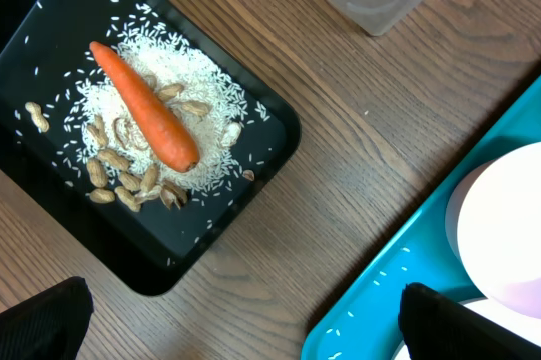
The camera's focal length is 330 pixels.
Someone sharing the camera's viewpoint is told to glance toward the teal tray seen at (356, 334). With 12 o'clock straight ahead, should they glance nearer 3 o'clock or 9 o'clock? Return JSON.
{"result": "3 o'clock"}

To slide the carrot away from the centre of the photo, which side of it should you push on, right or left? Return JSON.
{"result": "right"}

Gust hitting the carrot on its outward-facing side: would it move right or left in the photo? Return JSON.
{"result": "right"}

